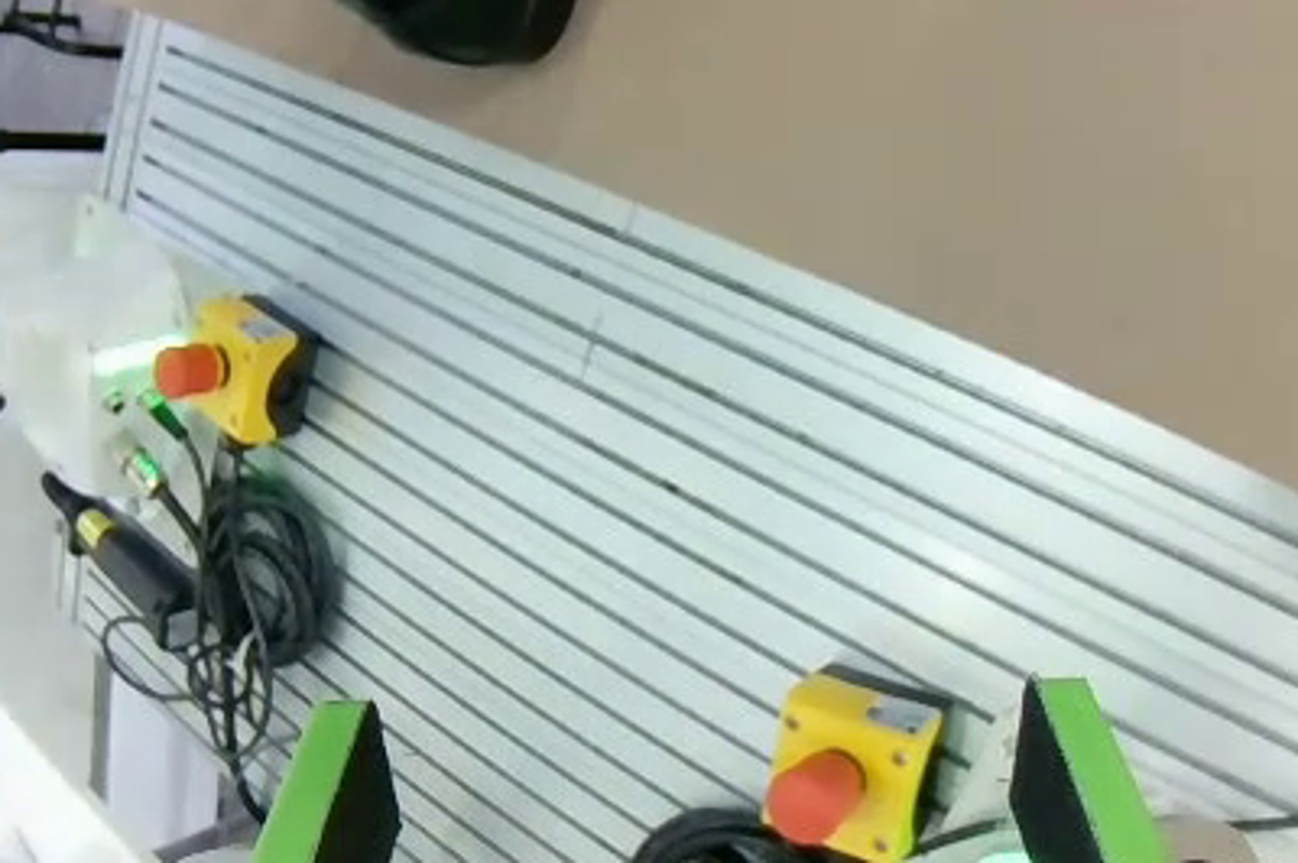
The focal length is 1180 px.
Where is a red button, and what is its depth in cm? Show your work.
Pixel: (819, 793)
Endpoints: (779, 831), (853, 757)
Size in pixels = sqrt((853 - 779)**2 + (831 - 757)**2) = 105 px
True size ~ 4.9 cm
Depth = focal length * true size / size in pixels = 1180 * 4.9 / 105 = 55.1 cm
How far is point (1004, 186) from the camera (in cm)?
40.3
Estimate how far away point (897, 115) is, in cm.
42.0
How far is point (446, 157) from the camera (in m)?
0.71
